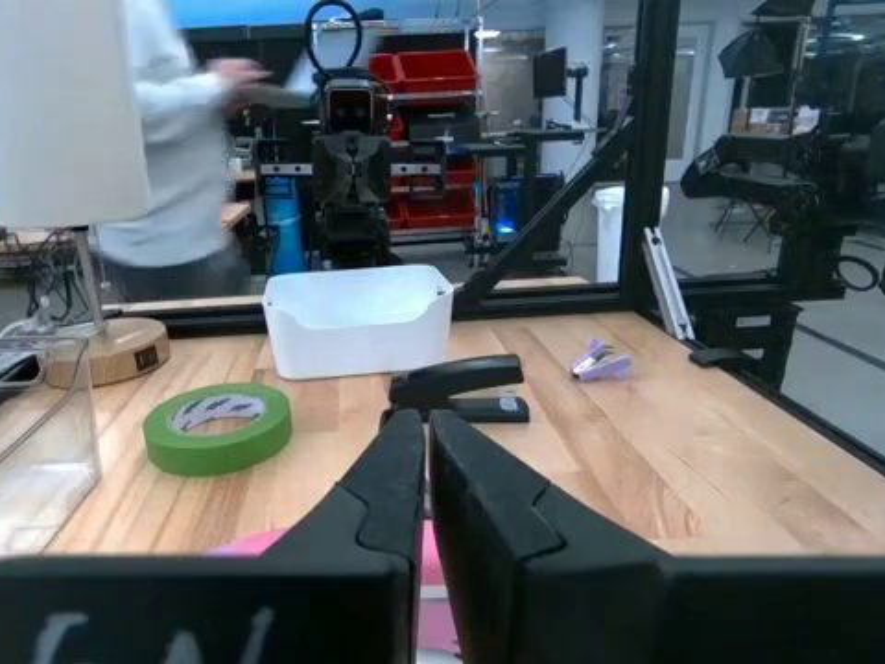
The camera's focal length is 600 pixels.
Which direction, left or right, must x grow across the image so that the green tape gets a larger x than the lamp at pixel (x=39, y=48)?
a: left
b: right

b

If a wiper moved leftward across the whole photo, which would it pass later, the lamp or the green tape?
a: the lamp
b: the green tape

a

